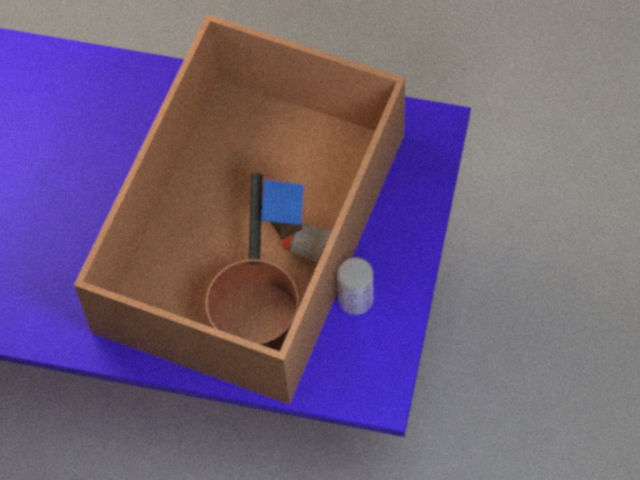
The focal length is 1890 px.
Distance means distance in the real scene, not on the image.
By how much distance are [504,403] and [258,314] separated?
81.1cm

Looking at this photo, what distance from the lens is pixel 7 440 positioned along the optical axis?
4109mm

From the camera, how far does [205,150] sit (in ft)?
12.08

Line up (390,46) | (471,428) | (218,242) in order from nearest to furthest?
(218,242) → (471,428) → (390,46)

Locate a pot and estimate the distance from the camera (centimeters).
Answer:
(253, 290), 354.6 centimeters

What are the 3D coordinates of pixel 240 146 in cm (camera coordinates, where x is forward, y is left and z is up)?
(368.4, 15.5, 18.3)

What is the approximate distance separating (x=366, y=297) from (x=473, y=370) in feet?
2.45

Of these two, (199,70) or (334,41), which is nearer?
(199,70)

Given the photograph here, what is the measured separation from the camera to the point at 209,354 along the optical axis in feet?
11.08

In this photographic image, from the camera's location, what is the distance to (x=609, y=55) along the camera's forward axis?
176.37 inches

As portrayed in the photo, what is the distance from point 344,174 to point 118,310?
56.2cm

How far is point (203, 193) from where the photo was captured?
3.64 metres

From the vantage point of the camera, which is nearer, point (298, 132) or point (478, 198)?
point (298, 132)

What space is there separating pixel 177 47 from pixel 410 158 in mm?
1050

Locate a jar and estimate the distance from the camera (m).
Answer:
(308, 242), 3.524 m

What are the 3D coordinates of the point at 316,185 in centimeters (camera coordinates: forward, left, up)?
(364.2, 0.7, 10.5)

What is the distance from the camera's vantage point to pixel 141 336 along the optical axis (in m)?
3.43

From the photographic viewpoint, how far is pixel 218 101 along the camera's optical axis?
3.73m

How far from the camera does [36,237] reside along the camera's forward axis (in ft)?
11.86
